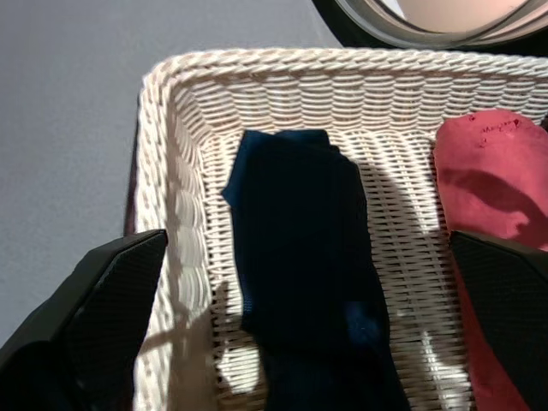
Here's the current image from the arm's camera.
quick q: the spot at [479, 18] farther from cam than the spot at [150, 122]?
yes

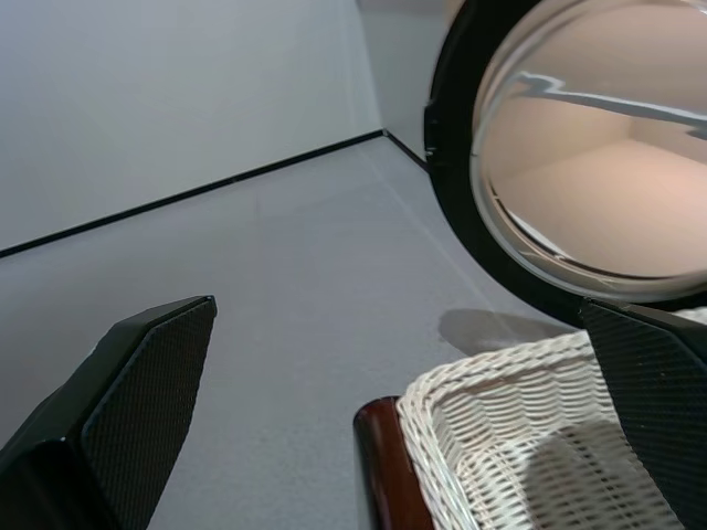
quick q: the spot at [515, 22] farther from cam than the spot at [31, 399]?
no

